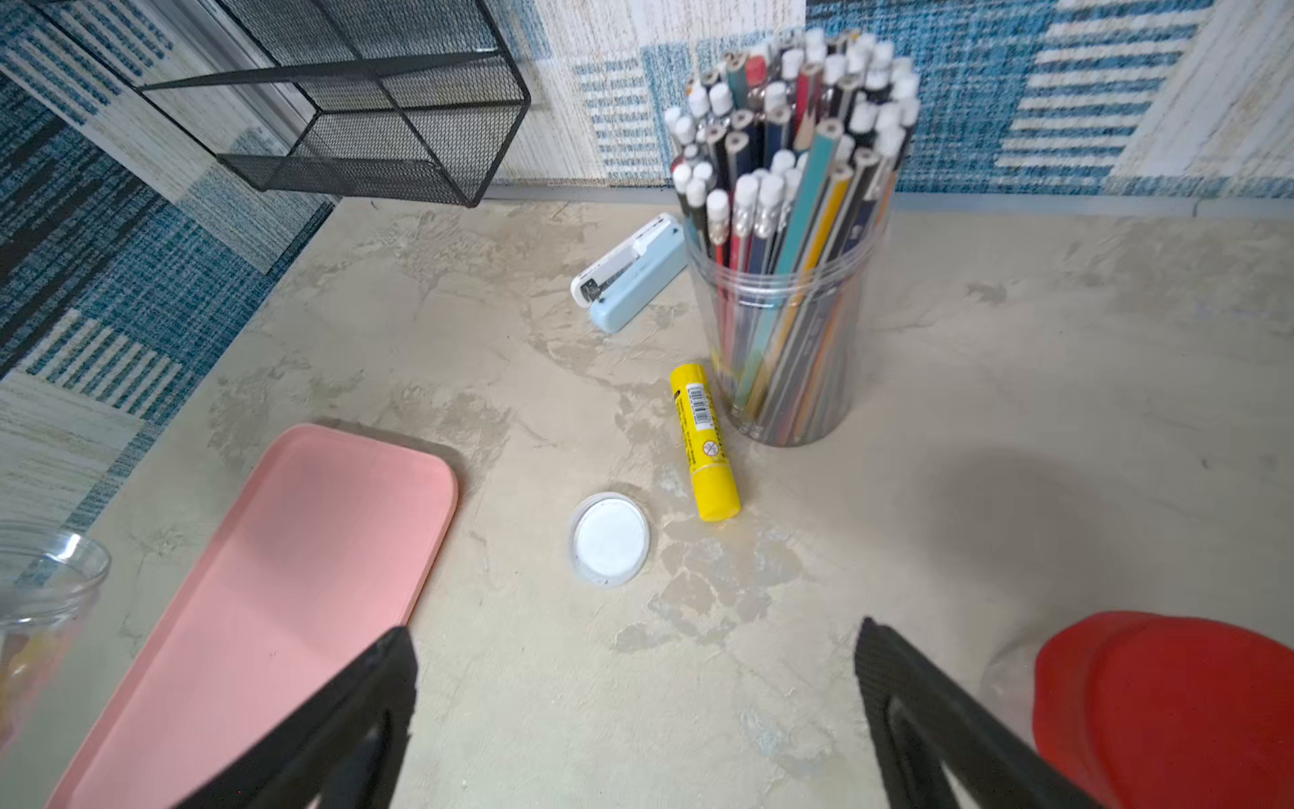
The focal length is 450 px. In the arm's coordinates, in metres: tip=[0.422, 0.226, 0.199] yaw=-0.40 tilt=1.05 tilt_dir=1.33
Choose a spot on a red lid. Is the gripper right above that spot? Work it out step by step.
Red lid: at (1166, 698)
Spot straight below the gripper: (733, 691)
Offset right in the image ≈ 0.132 m
Offset up in the image ≈ -0.004 m
Image right, in the arm's axes = (cos(yaw), sin(yaw)) = (cos(-0.40), sin(-0.40)) = (0.921, -0.389)
Image up, in the arm's axes = (-sin(yaw), cos(yaw)) = (0.389, 0.921)
Move = offset right · image right + offset up · image up = 0.132 · (0.921, -0.389) + (-0.004) · (0.389, 0.921) = (0.120, -0.055) m
Target = tip + move = (0.422, 0.226) + (0.120, -0.055) = (0.542, 0.171) m
Distance to move = √(0.120² + (-0.055)²) = 0.132 m
Lined up (within 0.02 m)? 0.132 ≥ 0.02, so no
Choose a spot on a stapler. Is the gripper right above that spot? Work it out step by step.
Stapler: at (635, 271)
Spot straight below the gripper: (733, 691)
Offset right in the image ≈ -0.046 m
Offset up in the image ≈ 0.267 m
Image right, in the arm's axes = (cos(yaw), sin(yaw)) = (cos(-0.40), sin(-0.40)) = (0.921, -0.389)
Image up, in the arm's axes = (-sin(yaw), cos(yaw)) = (0.389, 0.921)
Move = offset right · image right + offset up · image up = -0.046 · (0.921, -0.389) + 0.267 · (0.389, 0.921) = (0.061, 0.264) m
Target = tip + move = (0.422, 0.226) + (0.061, 0.264) = (0.483, 0.490) m
Distance to move = √(0.061² + 0.264²) = 0.271 m
Lined up (within 0.02 m)? 0.271 ≥ 0.02, so no
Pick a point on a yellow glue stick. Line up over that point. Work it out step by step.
Yellow glue stick: at (707, 459)
Spot straight below the gripper: (733, 691)
Offset right in the image ≈ -0.001 m
Offset up in the image ≈ 0.113 m
Image right, in the arm's axes = (cos(yaw), sin(yaw)) = (cos(-0.40), sin(-0.40)) = (0.921, -0.389)
Image up, in the arm's axes = (-sin(yaw), cos(yaw)) = (0.389, 0.921)
Move = offset right · image right + offset up · image up = -0.001 · (0.921, -0.389) + 0.113 · (0.389, 0.921) = (0.043, 0.104) m
Target = tip + move = (0.422, 0.226) + (0.043, 0.104) = (0.465, 0.330) m
Distance to move = √(0.043² + 0.104²) = 0.113 m
Lined up already (within 0.02 m)? 0.113 ≥ 0.02, so no
